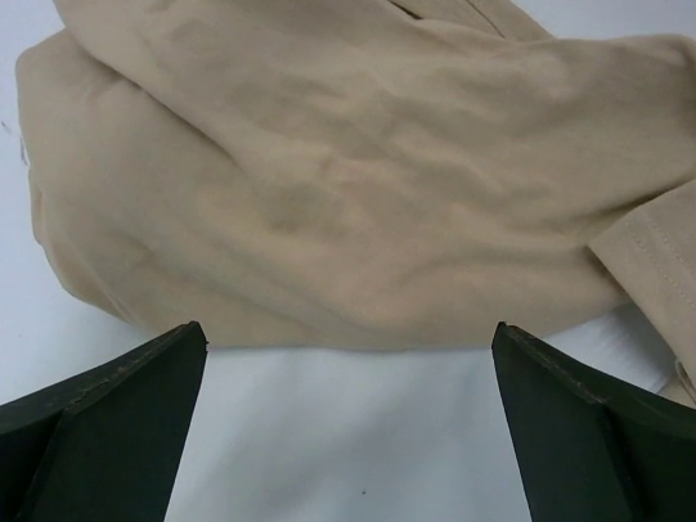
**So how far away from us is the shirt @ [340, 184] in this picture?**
20.2 cm.

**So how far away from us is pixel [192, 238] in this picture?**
19.8 cm.

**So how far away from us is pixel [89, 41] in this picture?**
23.4 cm.

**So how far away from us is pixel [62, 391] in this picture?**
9.5 cm.

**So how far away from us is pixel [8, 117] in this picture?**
30.7 cm.

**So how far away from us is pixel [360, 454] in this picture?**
22.8 cm.

